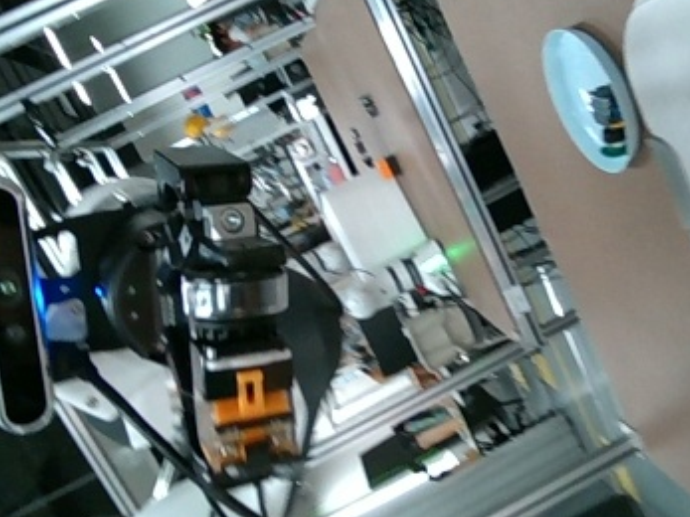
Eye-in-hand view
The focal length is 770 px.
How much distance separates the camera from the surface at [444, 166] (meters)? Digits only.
1.99
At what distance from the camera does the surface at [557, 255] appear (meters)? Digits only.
1.38
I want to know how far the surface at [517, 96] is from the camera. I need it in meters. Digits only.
1.17
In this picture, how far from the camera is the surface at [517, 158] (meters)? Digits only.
1.32
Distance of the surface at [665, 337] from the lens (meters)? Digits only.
1.05
